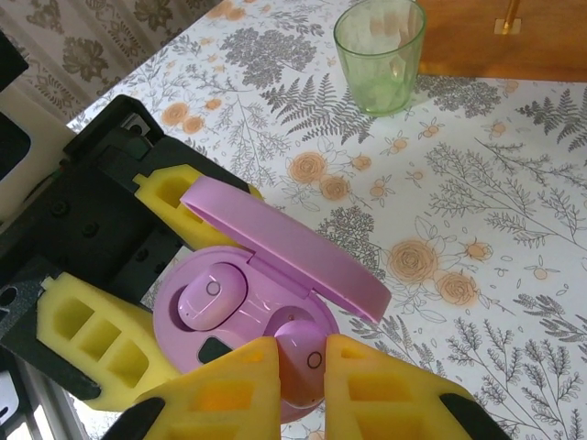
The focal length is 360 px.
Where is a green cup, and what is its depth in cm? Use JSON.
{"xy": [380, 32], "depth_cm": 36.1}
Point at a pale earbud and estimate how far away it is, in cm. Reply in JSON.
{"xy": [213, 297], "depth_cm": 10.4}
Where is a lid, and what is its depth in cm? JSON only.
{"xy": [286, 245], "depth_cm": 9.5}
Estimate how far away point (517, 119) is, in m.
0.351
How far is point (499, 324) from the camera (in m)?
0.274
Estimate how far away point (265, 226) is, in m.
0.096
